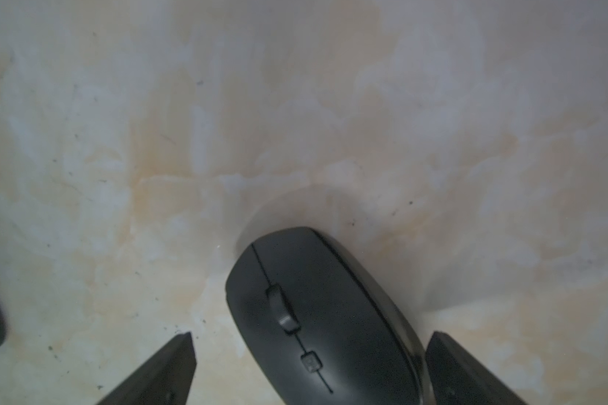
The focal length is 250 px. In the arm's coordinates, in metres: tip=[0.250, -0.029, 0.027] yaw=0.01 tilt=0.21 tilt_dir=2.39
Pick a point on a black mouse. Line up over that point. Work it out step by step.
Black mouse: pixel (320, 319)
Where the gripper would land: (314, 337)
Gap right in the image ~ 0.003 m
Gap up in the image ~ 0.013 m
Image right, in the arm's axes = (cos(yaw), sin(yaw)) = (cos(0.01), sin(0.01)) = (1.000, 0.010)
Image up, in the arm's axes = (-sin(yaw), cos(yaw)) = (-0.010, 1.000)
Move = gap right * image right + gap up * image up = 0.003 * (1.000, 0.010) + 0.013 * (-0.010, 1.000) = (0.003, 0.013) m
Goal = tip + move = (0.250, -0.029) + (0.003, 0.013) = (0.253, -0.016) m
Distance to move = sqrt(0.003**2 + 0.013**2) = 0.013 m
Lined up to begin with (within 0.02 m)? 0.013 < 0.02, so yes
